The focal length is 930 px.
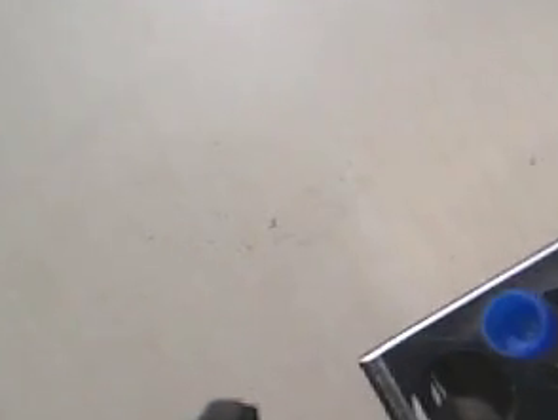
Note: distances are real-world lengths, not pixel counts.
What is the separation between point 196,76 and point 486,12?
3.65 inches

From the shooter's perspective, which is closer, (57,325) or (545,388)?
(545,388)

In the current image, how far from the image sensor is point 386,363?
0.190 m

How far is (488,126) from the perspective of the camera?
270mm

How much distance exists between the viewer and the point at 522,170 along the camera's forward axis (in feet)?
0.872

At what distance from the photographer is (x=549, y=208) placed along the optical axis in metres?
0.262

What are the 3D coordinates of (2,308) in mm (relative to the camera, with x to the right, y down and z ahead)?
(-89, 32, 311)

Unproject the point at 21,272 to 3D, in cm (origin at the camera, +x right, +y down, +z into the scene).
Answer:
(-8.3, 2.0, 31.1)

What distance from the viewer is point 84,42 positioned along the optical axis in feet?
1.029

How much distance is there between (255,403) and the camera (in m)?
0.282

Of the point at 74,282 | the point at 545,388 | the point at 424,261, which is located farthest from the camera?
the point at 74,282

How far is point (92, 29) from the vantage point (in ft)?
1.028

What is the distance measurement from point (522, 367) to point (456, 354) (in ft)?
0.044

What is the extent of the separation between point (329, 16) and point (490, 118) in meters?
0.060

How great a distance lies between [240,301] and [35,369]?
71 mm

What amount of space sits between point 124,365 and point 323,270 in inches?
2.76

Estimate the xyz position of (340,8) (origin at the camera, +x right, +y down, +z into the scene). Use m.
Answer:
(0.019, -0.062, 0.288)

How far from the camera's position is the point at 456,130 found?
0.273m

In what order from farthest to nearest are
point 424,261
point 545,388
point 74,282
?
point 74,282
point 424,261
point 545,388

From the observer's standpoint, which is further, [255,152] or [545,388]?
[255,152]

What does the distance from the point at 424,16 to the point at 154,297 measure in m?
0.120

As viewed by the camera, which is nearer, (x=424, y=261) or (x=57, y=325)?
(x=424, y=261)

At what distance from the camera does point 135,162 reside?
0.303 metres
